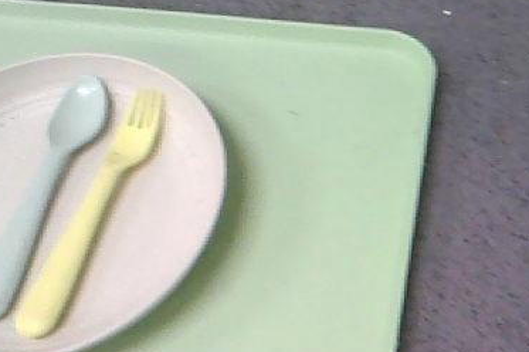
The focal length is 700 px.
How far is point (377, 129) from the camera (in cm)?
40.9
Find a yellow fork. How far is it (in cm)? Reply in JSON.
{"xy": [41, 308], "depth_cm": 35.6}
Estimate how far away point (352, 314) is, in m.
0.35
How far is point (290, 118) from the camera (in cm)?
41.9
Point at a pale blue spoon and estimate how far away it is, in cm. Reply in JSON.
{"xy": [80, 117], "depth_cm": 42.6}
